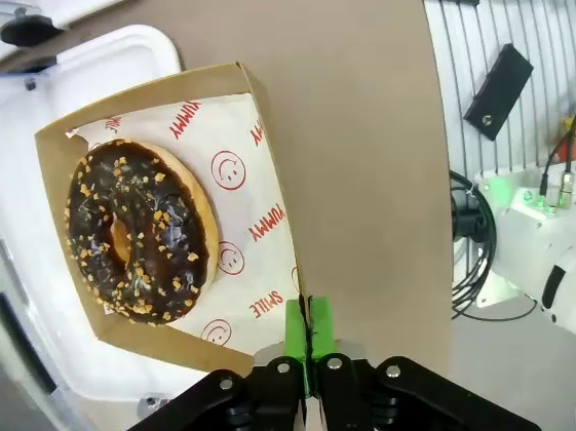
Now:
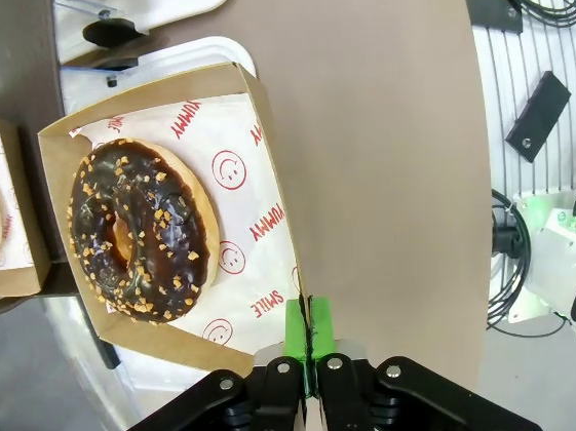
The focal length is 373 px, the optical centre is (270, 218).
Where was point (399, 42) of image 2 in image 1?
[340, 18]
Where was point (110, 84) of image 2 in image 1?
[29, 88]
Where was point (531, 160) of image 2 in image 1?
[492, 138]
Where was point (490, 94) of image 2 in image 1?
[445, 71]
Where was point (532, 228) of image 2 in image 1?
[496, 209]
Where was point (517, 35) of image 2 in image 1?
[474, 7]
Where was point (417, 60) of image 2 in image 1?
[360, 36]
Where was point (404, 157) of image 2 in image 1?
[349, 143]
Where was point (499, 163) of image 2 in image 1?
[458, 143]
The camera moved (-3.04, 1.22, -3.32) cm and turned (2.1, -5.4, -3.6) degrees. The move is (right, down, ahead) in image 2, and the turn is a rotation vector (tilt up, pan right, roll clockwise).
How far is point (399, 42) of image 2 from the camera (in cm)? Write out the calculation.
Match in image 1: (340, 18)
Lens distortion: too large to triangulate
Depth ≈ 36.9 cm
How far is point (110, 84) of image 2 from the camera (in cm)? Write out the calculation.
Match in image 1: (29, 88)
Lens distortion: too large to triangulate
Depth ≈ 37.2 cm
